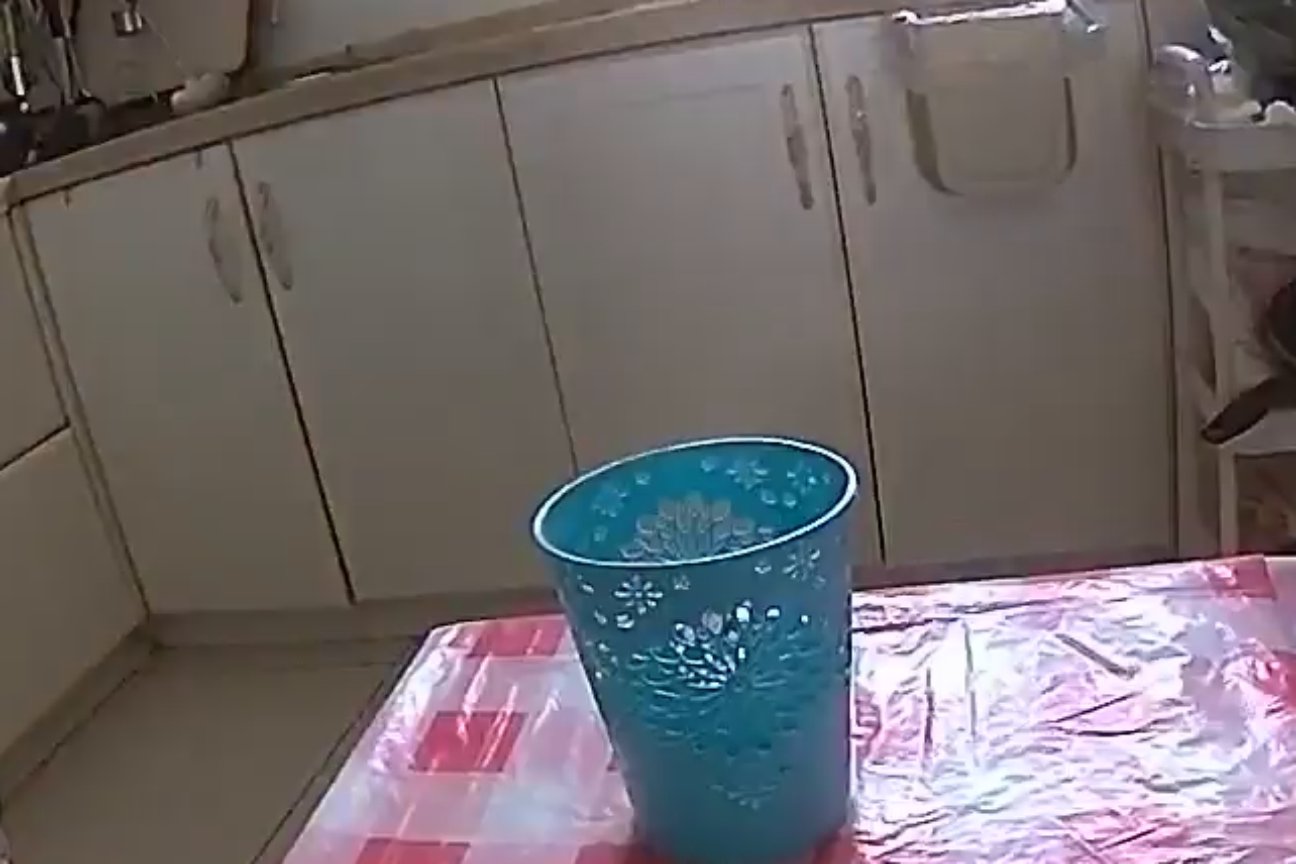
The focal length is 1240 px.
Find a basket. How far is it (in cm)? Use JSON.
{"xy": [703, 570], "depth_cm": 46.3}
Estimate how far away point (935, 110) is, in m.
1.165
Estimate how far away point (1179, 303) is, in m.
1.302
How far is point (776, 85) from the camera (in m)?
1.301
